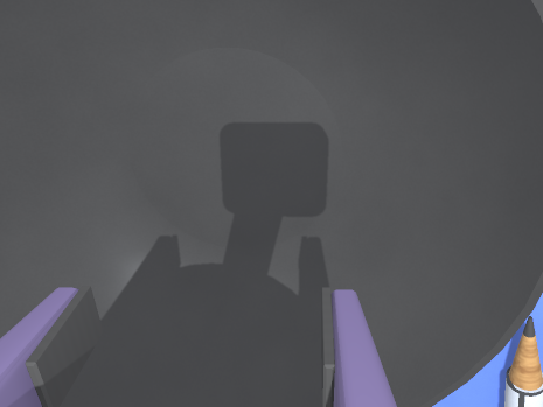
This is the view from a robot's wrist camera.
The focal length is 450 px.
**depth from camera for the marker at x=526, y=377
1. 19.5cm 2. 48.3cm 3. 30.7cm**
1

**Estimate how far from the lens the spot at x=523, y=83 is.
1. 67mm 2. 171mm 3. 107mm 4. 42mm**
3

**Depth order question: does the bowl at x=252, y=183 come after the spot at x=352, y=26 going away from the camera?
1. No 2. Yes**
2

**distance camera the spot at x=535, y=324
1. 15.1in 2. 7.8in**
2

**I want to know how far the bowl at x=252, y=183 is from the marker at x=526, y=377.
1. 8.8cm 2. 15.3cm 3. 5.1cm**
2

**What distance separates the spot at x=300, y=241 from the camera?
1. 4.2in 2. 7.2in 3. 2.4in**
2

